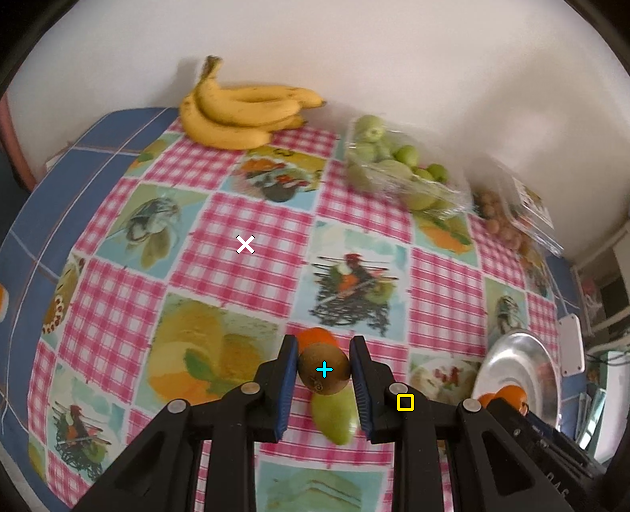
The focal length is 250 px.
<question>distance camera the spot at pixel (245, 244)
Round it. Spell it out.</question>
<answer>ten inches</answer>
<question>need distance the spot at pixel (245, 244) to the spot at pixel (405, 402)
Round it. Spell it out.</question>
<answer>eight inches</answer>
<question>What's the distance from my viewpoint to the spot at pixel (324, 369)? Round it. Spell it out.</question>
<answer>four inches</answer>
